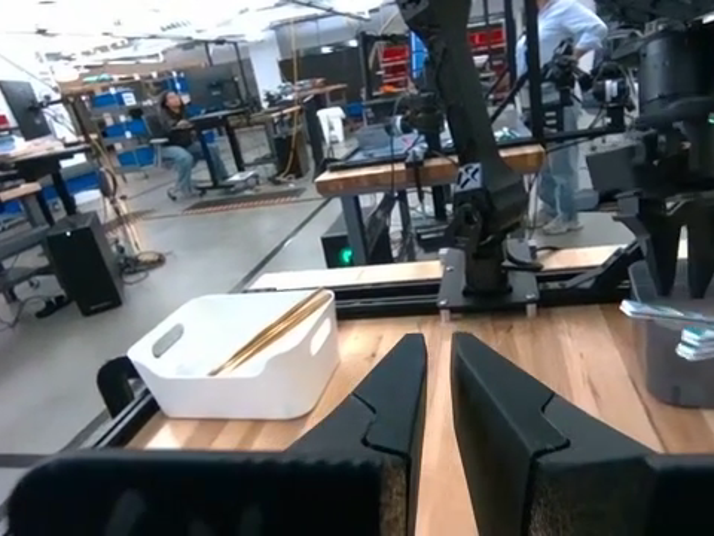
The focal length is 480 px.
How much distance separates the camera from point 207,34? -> 5.18 meters
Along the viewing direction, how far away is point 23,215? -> 4.00 meters
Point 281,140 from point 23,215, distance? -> 2.85 meters
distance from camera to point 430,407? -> 0.46 meters
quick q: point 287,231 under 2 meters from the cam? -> no
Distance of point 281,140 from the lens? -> 5.98 meters
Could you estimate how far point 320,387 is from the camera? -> 0.51 meters
